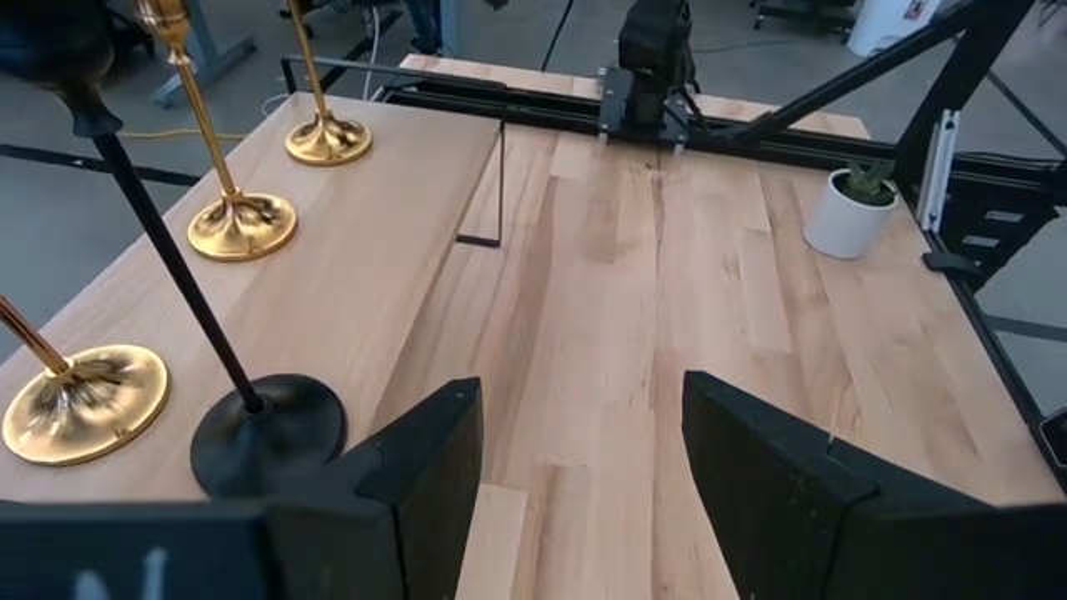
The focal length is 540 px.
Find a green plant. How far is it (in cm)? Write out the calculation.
Position in the image: (864, 185)
Edge pixels: (844, 184), (886, 184)
Apparent size = 886 - 844 = 42 px
True size ≈ 4.4 cm
Distance = focal length * true size / apparent size = 540 * 4.4 / 42 = 56.6 cm
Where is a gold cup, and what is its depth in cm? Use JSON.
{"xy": [90, 400], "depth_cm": 26.3}
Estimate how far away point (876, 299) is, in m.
0.584
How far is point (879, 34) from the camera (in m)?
3.209
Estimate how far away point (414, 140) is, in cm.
45.6
